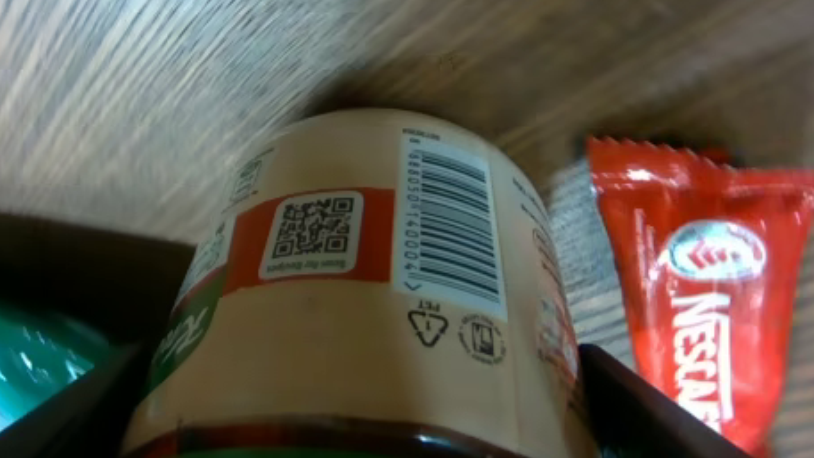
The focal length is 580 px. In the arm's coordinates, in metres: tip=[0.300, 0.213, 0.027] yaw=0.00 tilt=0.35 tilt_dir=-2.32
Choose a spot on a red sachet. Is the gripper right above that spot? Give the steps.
Red sachet: pixel (708, 221)
Going straight down, the gripper lands at: (404, 209)
Gap right in the image ≈ 0.053 m
Gap up in the image ≈ 0.018 m, after correcting for the viewing angle (in raw pixels, the point is below the landing spot)
Image right, in the arm's axes = (cos(yaw), sin(yaw)) = (cos(0.00), sin(0.00)) = (1.000, 0.000)
Image up, in the arm's axes = (-sin(yaw), cos(yaw)) = (0.000, 1.000)
Move = gap right × image right + gap up × image up = 0.053 × (1.000, 0.000) + 0.018 × (0.000, 1.000) = (0.053, 0.018) m
Goal = tip + move = (0.300, 0.213) + (0.053, 0.018) = (0.353, 0.231) m
Distance to move = √(0.053² + 0.018²) = 0.056 m
Lined up (within 0.02 m)? 0.056 ≥ 0.02, so no
